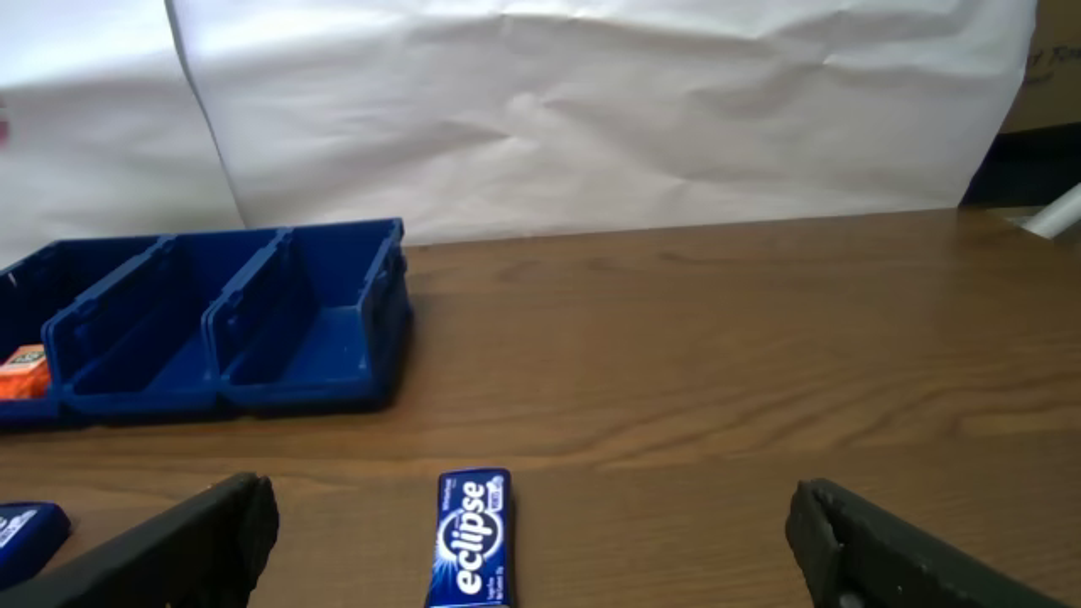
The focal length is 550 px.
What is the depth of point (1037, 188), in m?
0.651
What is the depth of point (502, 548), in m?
0.257
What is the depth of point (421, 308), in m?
0.499
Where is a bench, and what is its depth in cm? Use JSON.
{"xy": [760, 372], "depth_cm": 39.5}
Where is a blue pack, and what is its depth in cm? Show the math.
Location: (472, 537)
Opposite edges: (436, 537), (510, 537)
Apparent size = 510 - 436 = 74 px
Actual size ≈ 3.5 cm
Distance from the camera = focal length × actual size / apparent size = 550 × 3.5 / 74 = 26.0 cm
